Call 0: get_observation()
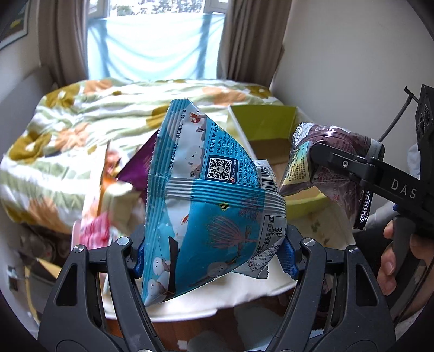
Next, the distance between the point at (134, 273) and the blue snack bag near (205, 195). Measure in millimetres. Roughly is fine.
53
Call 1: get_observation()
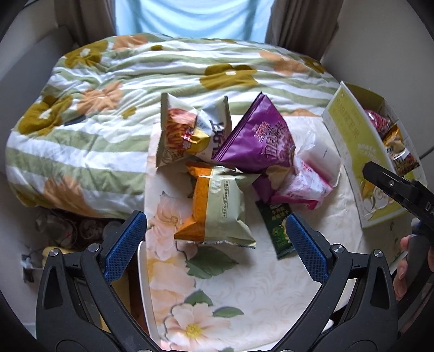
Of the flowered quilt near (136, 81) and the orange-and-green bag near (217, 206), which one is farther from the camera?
flowered quilt
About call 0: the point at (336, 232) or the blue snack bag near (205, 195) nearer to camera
blue snack bag near (205, 195)
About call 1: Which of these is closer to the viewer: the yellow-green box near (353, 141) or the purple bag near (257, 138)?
purple bag
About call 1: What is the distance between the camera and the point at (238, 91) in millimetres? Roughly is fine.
623
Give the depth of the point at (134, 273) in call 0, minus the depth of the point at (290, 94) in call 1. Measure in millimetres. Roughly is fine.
-627
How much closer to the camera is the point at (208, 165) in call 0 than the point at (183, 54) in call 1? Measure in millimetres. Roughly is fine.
640
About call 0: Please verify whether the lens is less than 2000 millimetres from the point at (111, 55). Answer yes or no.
yes
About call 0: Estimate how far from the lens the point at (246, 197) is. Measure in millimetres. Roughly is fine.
77
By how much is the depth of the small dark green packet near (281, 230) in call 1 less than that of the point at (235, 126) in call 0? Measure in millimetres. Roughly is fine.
160
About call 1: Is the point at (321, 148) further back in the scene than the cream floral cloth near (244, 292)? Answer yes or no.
yes
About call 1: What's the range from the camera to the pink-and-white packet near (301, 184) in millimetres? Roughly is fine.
216
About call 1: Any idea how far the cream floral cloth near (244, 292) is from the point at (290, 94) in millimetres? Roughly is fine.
790
